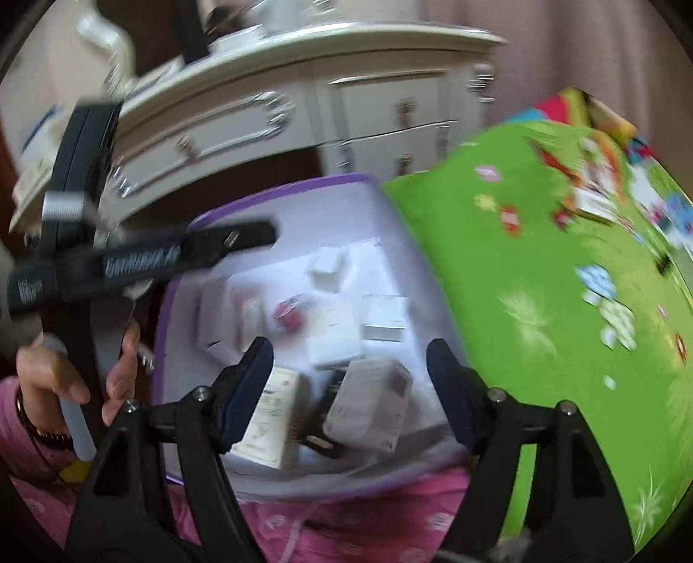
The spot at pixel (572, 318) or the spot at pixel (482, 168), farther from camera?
The spot at pixel (482, 168).
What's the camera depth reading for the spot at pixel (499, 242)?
8.0 inches.
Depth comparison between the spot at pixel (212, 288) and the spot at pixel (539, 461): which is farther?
The spot at pixel (212, 288).
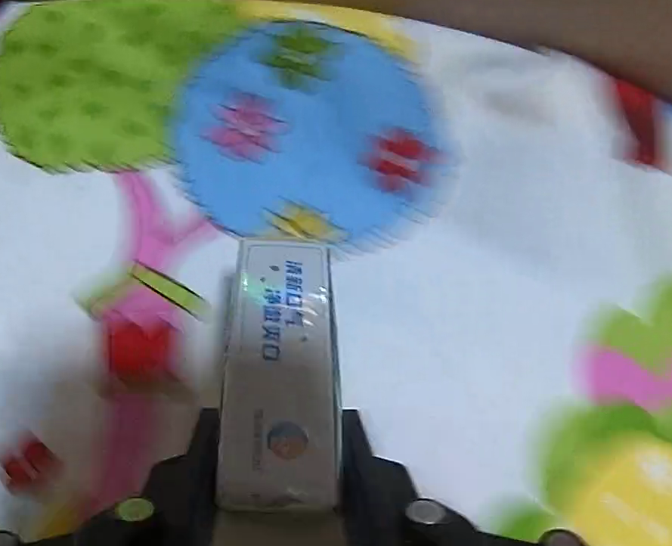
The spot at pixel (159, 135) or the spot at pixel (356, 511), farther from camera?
The spot at pixel (159, 135).
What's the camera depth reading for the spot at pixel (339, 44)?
5.8 inches.
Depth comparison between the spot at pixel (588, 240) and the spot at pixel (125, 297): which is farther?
The spot at pixel (588, 240).
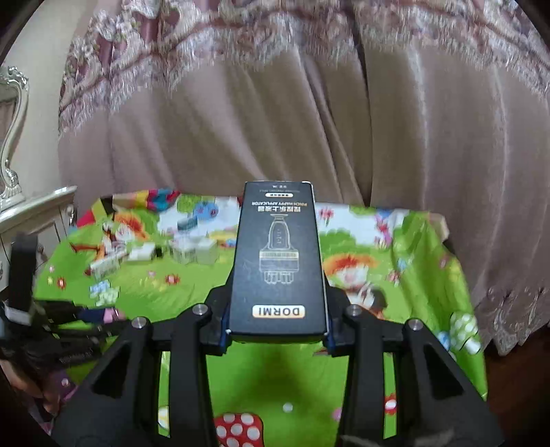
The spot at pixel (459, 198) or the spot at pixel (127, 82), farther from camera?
The spot at pixel (127, 82).
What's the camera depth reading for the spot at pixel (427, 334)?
2.2 inches.
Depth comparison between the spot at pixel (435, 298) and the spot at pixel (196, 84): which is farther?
The spot at pixel (196, 84).
